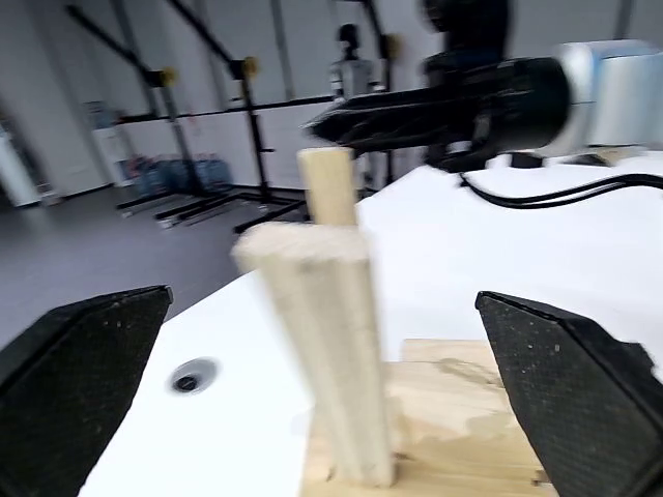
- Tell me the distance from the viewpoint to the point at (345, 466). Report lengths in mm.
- The depth is 221 mm.
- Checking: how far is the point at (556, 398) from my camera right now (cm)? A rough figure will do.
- Close to 6 cm.
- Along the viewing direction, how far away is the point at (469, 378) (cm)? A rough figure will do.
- Close to 31 cm.
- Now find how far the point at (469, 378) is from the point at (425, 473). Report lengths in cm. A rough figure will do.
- About 11 cm apart.
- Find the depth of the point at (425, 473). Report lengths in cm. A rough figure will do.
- Roughly 23 cm.
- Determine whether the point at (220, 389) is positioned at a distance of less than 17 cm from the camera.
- No.
